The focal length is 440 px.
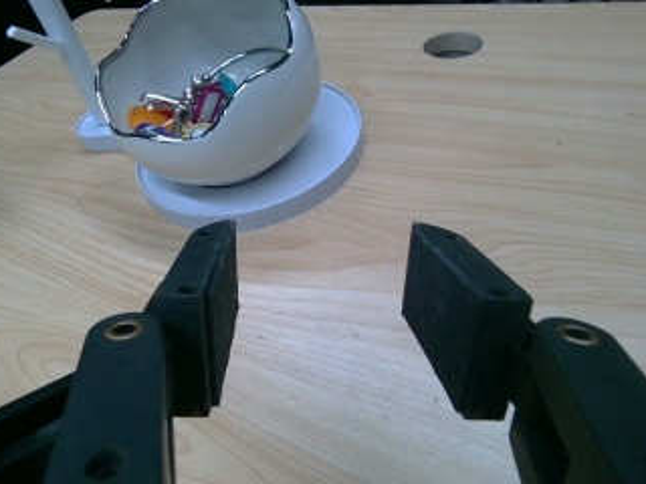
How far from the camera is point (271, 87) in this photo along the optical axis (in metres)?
0.22

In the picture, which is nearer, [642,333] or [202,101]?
[642,333]

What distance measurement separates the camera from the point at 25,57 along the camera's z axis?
543 millimetres

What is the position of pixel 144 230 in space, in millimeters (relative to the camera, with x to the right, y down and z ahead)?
(-121, -8, 288)

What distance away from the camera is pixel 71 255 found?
0.28m

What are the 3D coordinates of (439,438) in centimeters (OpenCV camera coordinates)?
(4.7, 8.0, 18.2)

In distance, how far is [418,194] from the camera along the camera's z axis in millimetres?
275

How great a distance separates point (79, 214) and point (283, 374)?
0.21 meters

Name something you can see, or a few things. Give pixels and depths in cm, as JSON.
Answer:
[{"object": "bowl", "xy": [212, 91], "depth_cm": 28.5}]

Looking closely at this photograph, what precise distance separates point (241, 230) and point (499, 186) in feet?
0.52

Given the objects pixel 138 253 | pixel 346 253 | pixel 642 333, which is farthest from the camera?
pixel 138 253

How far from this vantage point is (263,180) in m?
0.28

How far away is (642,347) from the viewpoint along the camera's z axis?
0.20 metres

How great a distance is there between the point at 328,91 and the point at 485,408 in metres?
0.30

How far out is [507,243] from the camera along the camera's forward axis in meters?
0.24

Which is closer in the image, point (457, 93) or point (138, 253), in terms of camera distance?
point (138, 253)

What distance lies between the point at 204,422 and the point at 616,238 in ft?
0.73

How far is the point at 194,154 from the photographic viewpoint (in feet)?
0.76
